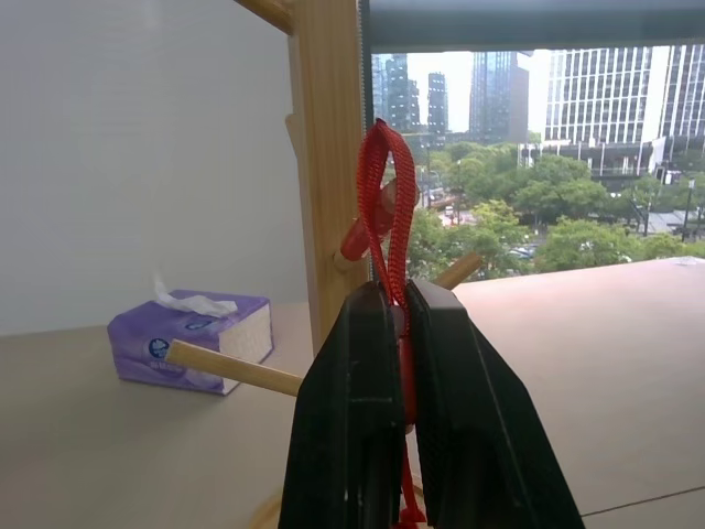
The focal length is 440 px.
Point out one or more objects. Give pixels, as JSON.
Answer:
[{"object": "red keychain", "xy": [386, 209]}]

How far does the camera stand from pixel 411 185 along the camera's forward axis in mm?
90

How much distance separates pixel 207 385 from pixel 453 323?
35.4cm

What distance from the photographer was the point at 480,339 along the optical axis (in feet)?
0.243

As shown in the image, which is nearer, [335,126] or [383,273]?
[383,273]

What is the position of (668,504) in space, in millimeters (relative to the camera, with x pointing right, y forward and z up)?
(181, 246, -138)

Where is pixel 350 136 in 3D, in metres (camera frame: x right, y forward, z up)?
(0.000, 0.154, 0.045)

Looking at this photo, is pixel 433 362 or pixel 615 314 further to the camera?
pixel 615 314

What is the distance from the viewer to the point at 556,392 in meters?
0.358

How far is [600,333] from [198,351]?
1.454ft

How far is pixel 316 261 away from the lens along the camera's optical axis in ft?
0.540

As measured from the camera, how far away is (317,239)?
0.163 meters

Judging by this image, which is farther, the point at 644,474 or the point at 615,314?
the point at 615,314

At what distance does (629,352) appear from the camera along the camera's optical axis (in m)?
0.419

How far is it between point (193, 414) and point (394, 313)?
1.072 ft

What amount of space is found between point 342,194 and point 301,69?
0.045m

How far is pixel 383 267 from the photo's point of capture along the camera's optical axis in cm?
9.2

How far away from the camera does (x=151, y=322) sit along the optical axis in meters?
0.396
